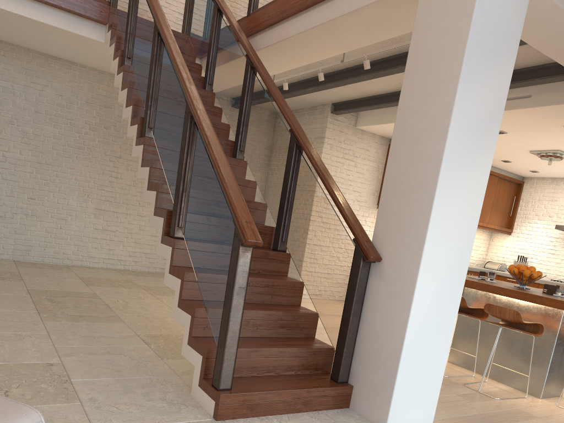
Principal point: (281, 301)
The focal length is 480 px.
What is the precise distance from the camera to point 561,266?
8855mm

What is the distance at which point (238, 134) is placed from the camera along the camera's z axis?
4636mm

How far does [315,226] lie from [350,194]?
177 inches

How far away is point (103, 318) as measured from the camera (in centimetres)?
453

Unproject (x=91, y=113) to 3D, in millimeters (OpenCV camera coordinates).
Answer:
(-2762, -2726, 6969)

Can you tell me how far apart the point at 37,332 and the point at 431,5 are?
11.7ft

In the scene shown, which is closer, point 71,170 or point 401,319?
point 401,319

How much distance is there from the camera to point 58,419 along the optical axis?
7.98ft

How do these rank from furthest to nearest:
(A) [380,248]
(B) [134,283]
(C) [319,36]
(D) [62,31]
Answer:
(B) [134,283], (D) [62,31], (C) [319,36], (A) [380,248]

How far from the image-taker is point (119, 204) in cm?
746

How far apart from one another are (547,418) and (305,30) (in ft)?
12.7

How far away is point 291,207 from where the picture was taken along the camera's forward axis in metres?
3.88

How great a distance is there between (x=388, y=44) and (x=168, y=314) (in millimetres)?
3534

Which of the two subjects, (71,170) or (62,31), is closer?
(62,31)

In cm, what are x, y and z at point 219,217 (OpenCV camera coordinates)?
(-38, -51, 293)

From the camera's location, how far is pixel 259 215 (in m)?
4.27

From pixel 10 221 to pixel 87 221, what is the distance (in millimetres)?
1027

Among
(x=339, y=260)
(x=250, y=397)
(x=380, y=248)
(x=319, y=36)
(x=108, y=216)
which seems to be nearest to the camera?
(x=250, y=397)

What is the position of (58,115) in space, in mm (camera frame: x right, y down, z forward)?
(-3148, -2602, 6752)

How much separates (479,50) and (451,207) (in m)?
0.87

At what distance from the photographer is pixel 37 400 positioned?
2611mm

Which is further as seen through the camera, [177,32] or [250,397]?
[177,32]

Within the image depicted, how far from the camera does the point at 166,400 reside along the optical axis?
289cm
